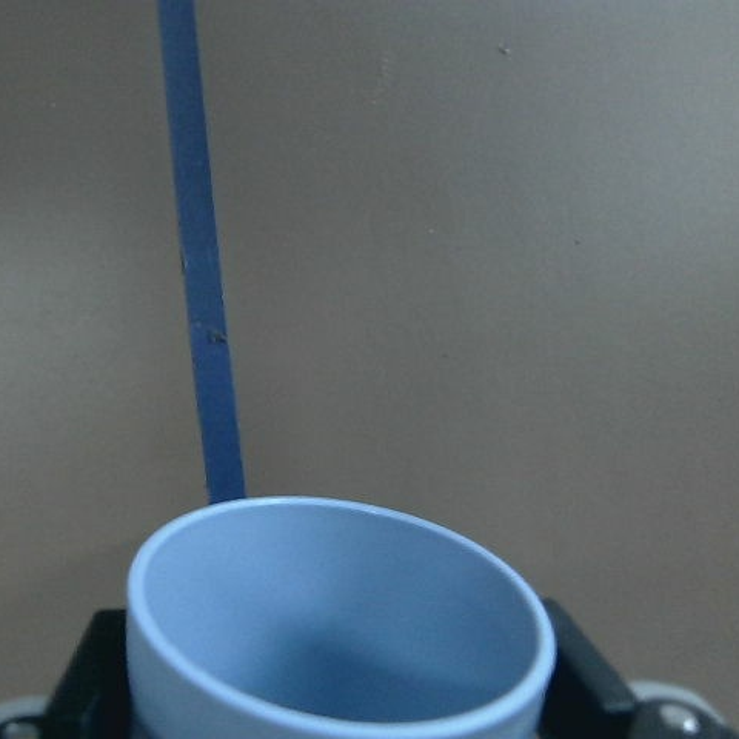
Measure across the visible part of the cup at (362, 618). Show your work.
Actual size ≈ 8.0 cm
Endpoints: (128, 618), (547, 618)
Size in pixels = 547 − 128 = 419 px
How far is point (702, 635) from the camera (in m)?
0.204
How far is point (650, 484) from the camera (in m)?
0.204
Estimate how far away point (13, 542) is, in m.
0.184
